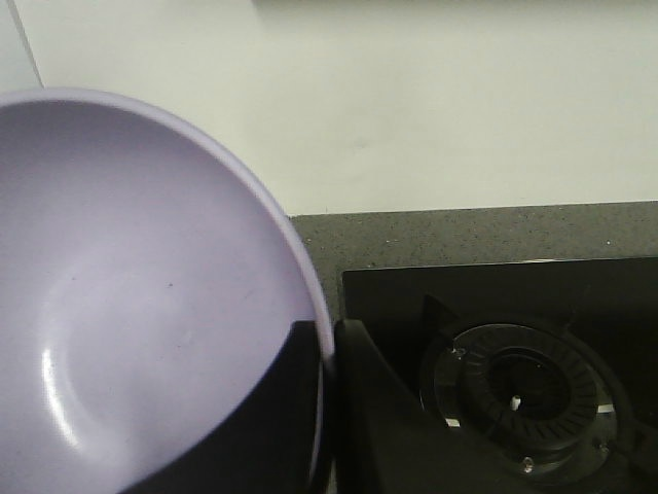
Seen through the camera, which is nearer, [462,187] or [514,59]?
[514,59]

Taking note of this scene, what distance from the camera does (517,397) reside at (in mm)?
417

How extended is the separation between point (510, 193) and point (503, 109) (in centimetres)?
12.2

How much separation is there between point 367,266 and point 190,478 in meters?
0.518

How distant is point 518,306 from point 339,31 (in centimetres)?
32.6

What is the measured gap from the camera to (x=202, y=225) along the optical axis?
0.155 m

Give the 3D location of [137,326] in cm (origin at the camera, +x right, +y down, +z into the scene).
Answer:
(-6.3, 3.1, 16.6)

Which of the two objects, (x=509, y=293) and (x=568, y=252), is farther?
(x=568, y=252)

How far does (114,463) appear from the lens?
16.0 cm

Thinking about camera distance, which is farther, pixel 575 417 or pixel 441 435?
pixel 575 417

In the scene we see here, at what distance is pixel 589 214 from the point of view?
63.0 cm

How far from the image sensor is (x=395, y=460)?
6.5cm

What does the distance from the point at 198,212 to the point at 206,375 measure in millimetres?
51

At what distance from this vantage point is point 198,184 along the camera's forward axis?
0.148m

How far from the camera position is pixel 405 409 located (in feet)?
0.261

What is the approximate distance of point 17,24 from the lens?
470 mm

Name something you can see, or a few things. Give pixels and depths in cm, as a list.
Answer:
- bowl [135, 310]: 16.6 cm

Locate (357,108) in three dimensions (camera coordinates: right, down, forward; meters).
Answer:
(0.030, -0.130, 0.544)
